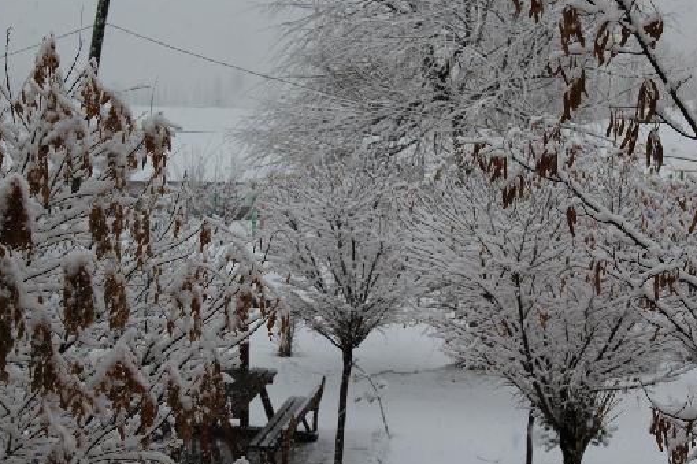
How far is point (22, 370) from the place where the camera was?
3.33 m

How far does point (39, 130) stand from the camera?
295 cm

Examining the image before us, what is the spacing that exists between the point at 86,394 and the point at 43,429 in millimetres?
373

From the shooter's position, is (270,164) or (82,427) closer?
(82,427)

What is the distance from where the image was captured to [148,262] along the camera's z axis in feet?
12.0

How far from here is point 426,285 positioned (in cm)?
1010

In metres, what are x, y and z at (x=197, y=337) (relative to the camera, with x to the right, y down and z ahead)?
(-0.66, 0.46, 3.31)

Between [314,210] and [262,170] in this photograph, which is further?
[262,170]

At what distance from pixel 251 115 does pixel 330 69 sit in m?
2.55

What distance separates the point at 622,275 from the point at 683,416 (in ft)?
3.33

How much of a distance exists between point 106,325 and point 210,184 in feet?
63.0

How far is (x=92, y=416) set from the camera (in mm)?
3633

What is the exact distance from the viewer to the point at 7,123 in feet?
10.7

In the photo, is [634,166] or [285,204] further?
[285,204]

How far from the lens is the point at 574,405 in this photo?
23.7 ft

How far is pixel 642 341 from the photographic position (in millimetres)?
7314

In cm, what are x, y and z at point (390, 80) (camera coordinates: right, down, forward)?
(94, -336, 1662)

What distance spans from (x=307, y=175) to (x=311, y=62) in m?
6.52

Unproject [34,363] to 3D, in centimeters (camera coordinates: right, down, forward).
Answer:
(-106, 44, 256)

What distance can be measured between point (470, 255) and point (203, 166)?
17.5 metres

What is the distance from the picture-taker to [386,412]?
1275 centimetres

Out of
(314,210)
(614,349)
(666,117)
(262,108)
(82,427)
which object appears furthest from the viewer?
(262,108)

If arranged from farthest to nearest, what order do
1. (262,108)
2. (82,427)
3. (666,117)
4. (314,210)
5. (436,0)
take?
(262,108)
(436,0)
(314,210)
(82,427)
(666,117)
